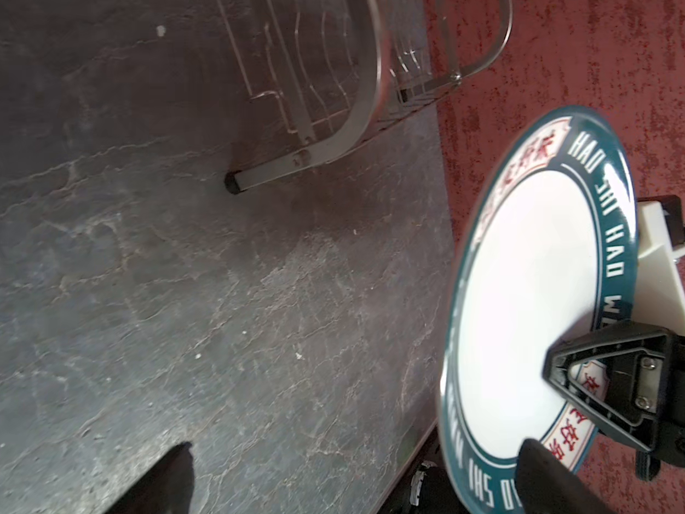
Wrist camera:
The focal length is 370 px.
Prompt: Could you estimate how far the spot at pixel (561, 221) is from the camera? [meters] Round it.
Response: 0.18 meters

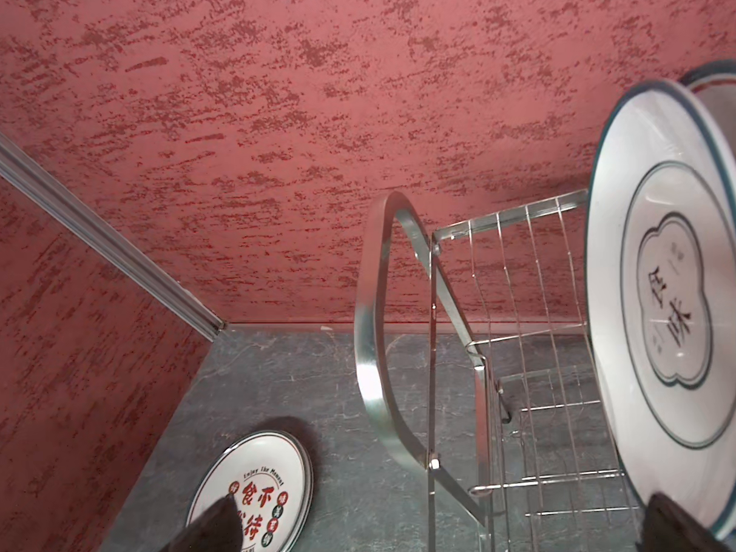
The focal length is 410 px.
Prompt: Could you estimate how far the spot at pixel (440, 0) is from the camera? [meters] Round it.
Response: 0.34 meters

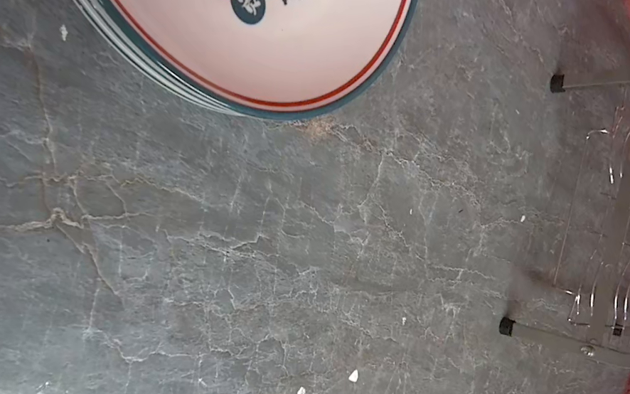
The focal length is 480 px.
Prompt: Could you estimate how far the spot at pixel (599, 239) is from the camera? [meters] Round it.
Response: 0.60 meters

